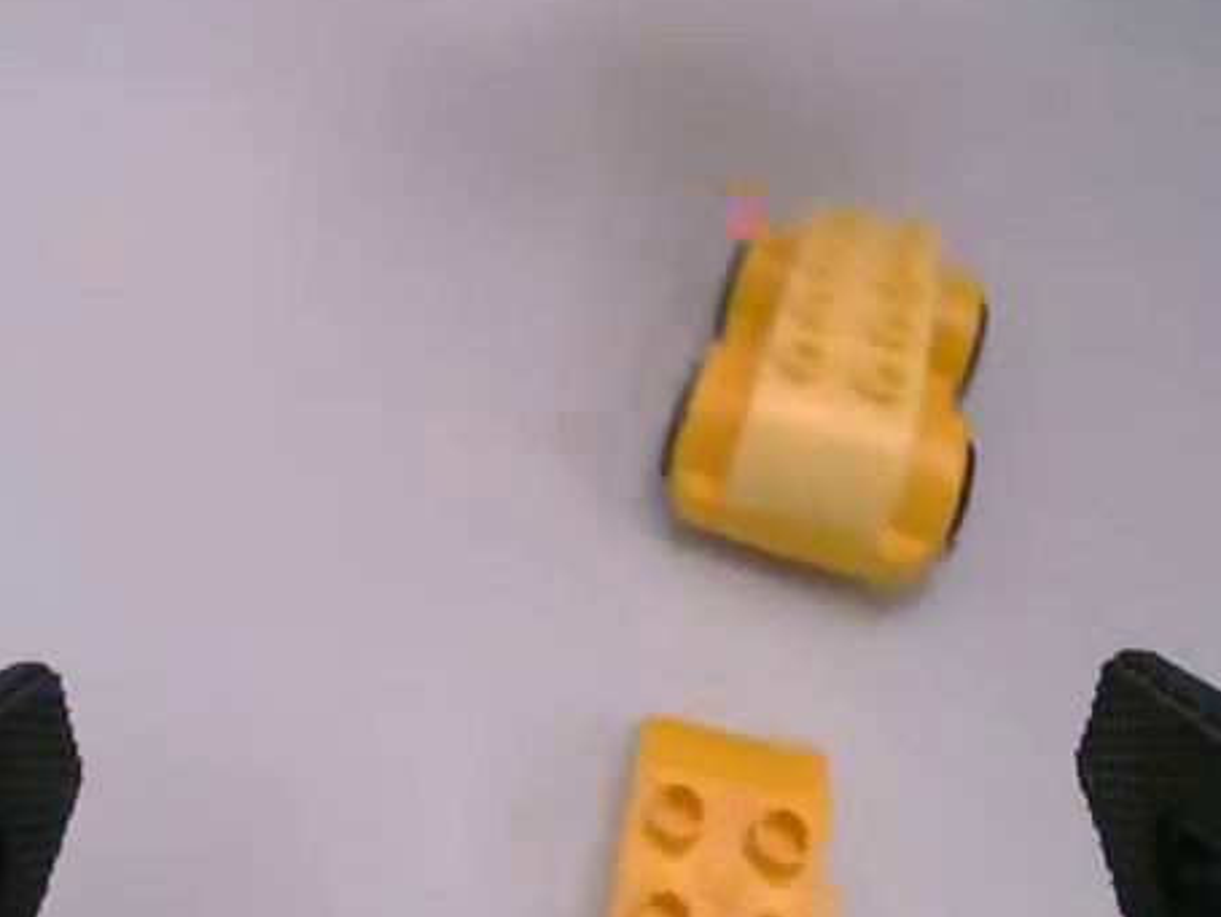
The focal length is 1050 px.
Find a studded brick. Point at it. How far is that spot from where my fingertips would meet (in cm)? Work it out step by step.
Where the fingertips would meet: at (582, 716), depth ≈ 9.5 cm
Studded brick: at (714, 859), depth ≈ 16.5 cm
Forward = object depth - fingertip depth = 16.5 - 9.5 = 7.0 cm
Right of the fingertips ≈ 2.1 cm
Down from the fingertips ≈ 4.8 cm
Distance = √(forward² + right² + down²) = √(7.0² + 2.1² + 4.8²) = 8.7 cm
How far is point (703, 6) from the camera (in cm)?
40.8
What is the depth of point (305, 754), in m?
0.190
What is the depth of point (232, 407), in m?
0.249
